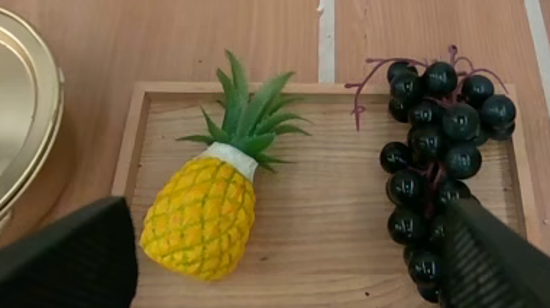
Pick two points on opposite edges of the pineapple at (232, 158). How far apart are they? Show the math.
Real size ≈ 12.3 cm
Opposite edges: (175, 271), (273, 78)
Size in pixels = √((273 - 175)² + (271 - 78)²) = 216 px
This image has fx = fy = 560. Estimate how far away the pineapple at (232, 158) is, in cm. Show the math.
Distance from the camera = focal length × real size / size in pixels = 560 × 12.3 / 216 = 31.9 cm
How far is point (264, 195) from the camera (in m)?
0.361
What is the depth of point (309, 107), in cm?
39.1
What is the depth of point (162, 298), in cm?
32.9
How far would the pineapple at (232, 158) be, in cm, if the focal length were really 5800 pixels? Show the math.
Distance from the camera = focal length × real size / size in pixels = 5800 × 12.3 / 216 = 330.3 cm
